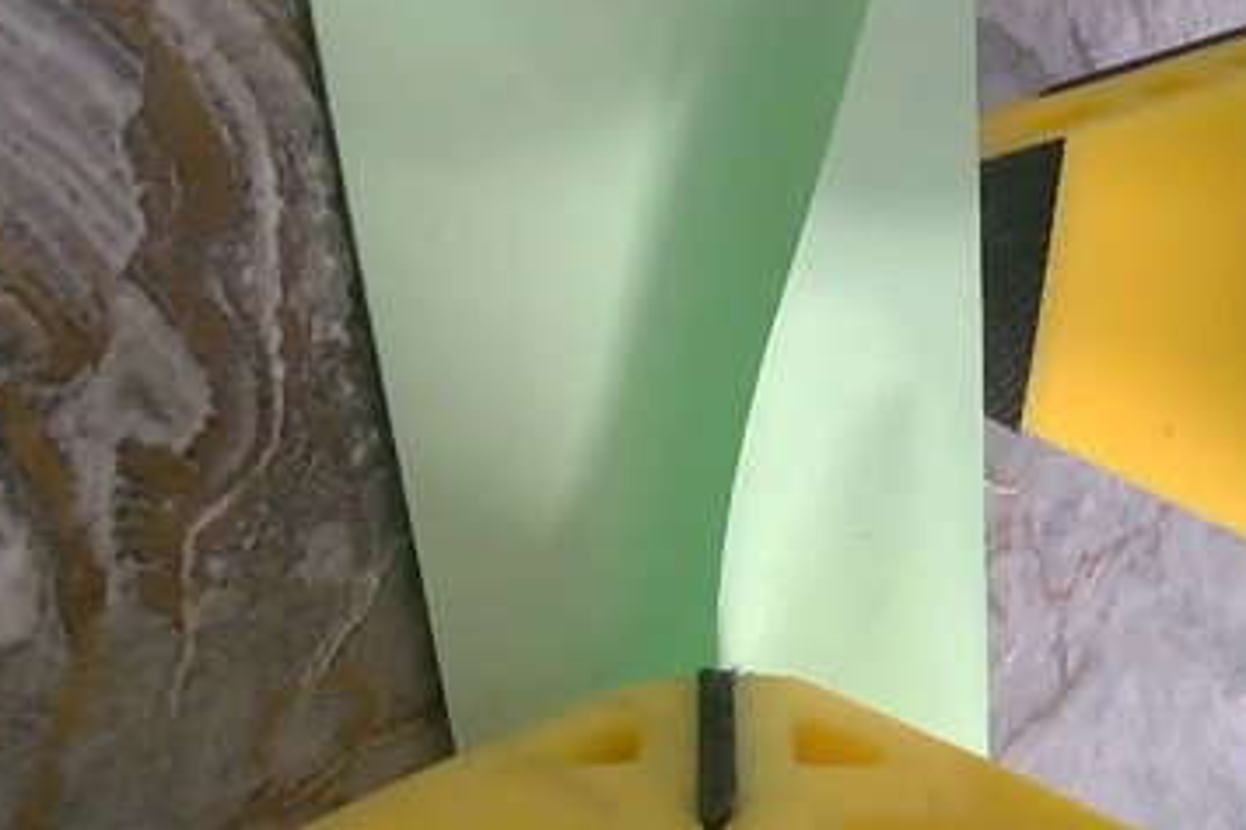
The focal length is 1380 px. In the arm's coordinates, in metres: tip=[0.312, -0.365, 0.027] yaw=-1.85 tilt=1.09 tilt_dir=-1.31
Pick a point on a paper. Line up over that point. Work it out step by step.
Paper: pixel (656, 92)
Going straight down, the gripper lands at: (569, 729)
Offset right in the image ≈ 0.003 m
Offset up in the image ≈ 0.047 m
Image right, in the arm's axes = (cos(yaw), sin(yaw)) = (cos(-1.85), sin(-1.85)) = (-0.276, -0.961)
Image up, in the arm's axes = (-sin(yaw), cos(yaw)) = (0.961, -0.276)
Move = offset right × image right + offset up × image up = 0.003 × (-0.276, -0.961) + 0.047 × (0.961, -0.276) = (0.044, -0.016) m
Target = tip + move = (0.312, -0.365) + (0.044, -0.016) = (0.356, -0.381) m
Distance to move = √(0.044² + (-0.016)²) = 0.047 m
Lined up already (within 0.02 m)? 0.047 ≥ 0.02, so no
